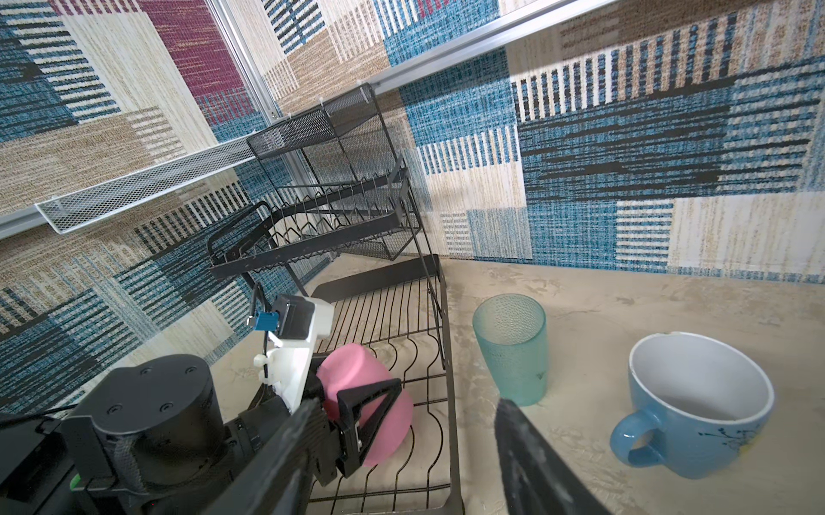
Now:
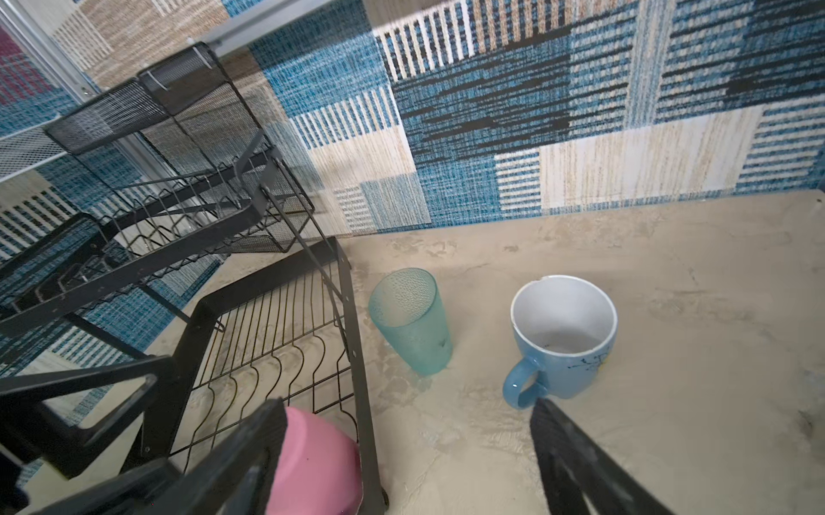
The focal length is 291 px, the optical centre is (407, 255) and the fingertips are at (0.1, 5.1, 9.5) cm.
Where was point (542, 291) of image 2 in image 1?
[671, 346]
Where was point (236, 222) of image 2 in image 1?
[381, 224]
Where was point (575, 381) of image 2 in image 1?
[705, 457]
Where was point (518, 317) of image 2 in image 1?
[638, 366]
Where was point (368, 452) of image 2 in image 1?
[453, 461]
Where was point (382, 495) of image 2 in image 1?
[461, 505]
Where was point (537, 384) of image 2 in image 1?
[650, 447]
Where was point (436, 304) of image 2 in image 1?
[541, 334]
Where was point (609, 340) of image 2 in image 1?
[761, 416]
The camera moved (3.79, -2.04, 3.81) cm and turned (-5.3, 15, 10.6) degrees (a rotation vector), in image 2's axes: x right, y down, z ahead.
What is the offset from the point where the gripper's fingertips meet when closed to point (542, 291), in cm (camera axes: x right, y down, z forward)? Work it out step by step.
Same point in image 1: (671, 346)
Lens distortion: small, but non-square pixels can throw off triangulation
Depth by eye ≈ 29.4 cm
Right of the camera = (x − centre x) × depth ÷ focal length = (542 − 407) × 29.4 ÷ 291 = 13.6 cm
Down from the camera = (y − centre y) × depth ÷ focal length = (291 − 255) × 29.4 ÷ 291 = 3.6 cm
Offset = (right, down, depth) − fingertips = (13.6, 3.6, 29.4) − (0.1, 5.1, 9.5) = (13.5, -1.5, 19.9) cm
Between the fingers? no
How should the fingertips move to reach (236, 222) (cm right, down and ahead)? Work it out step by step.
Same point in image 1: (381, 224)
Lens distortion: small
With the camera's turn undone = (381, 224) rotated by (5.3, -15, -10.6) degrees = (291, 207)
Shift in x = 291 − 236 = 55 px
Pixels from centre = 291 − 407 = -116 px
Depth = (focal length × move right − pixels from centre × move ahead) ÷ shift = (291 × 3.79 − (-116) × 3.81) ÷ 55 = (1102.89 − (-441.96)) ÷ 55 = 1544.85 ÷ 55 = 28.1 cm
Right of the camera ≈ -16.7 cm
Down from the camera ≈ -2.9 cm
Offset = (right, down, depth) − fingertips = (-16.7, -2.9, 28.1) − (0.1, 5.1, 9.5) = (-16.8, -8.0, 18.6) cm
Between the fingers? no
